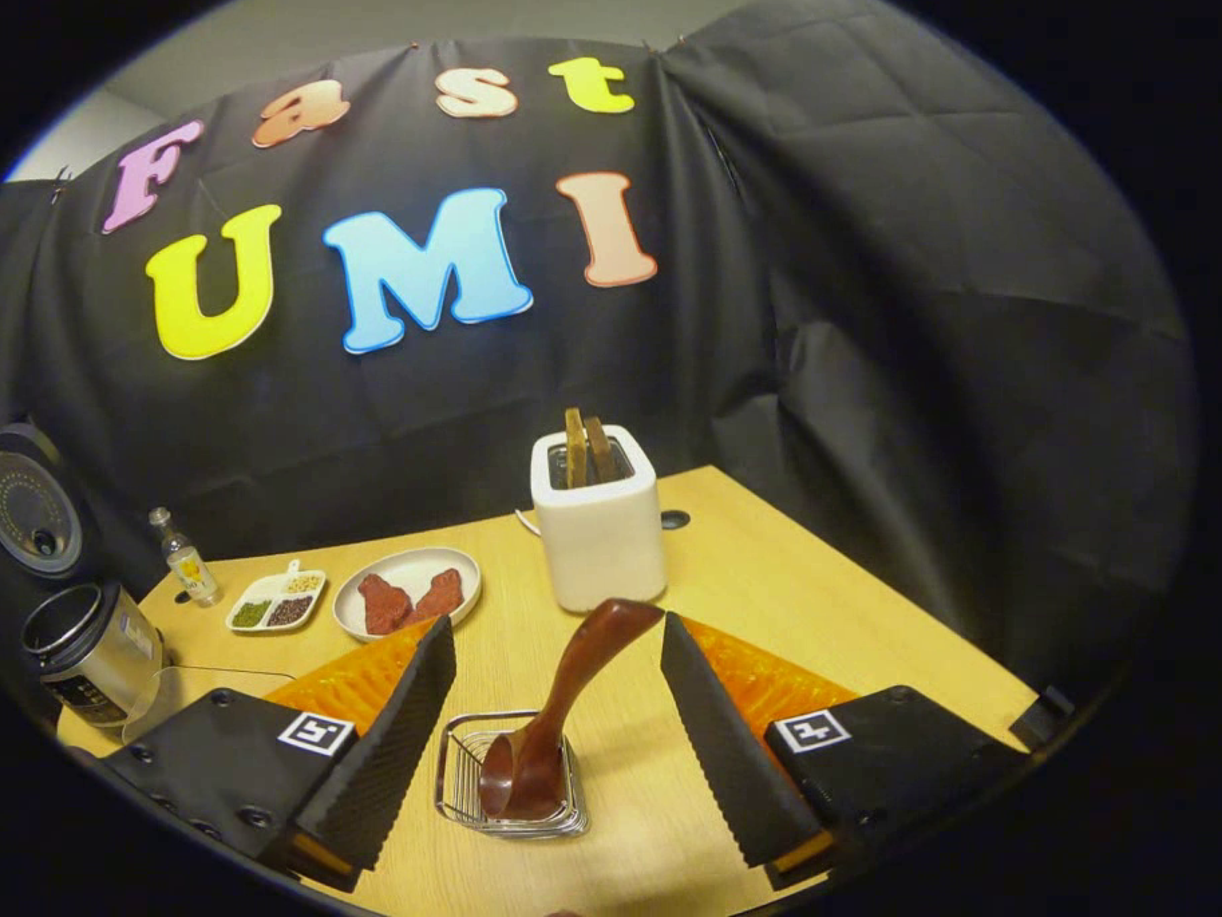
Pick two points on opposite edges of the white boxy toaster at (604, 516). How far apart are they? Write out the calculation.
Physical span ~ 11.5 cm
Edges: (540, 527), (659, 507)
Apparent span = sqrt((659 - 540)**2 + (527 - 507)**2) = 121 px
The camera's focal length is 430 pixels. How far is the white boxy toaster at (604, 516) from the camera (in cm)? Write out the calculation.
Depth = focal length * physical span / apparent span = 430 * 11.5 / 121 = 40.9 cm
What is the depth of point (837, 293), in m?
0.683
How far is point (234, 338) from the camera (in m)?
0.660
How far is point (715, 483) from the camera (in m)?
0.674
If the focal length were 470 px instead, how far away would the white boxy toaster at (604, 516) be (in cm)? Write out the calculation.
Depth = focal length * physical span / apparent span = 470 * 11.5 / 121 = 44.7 cm
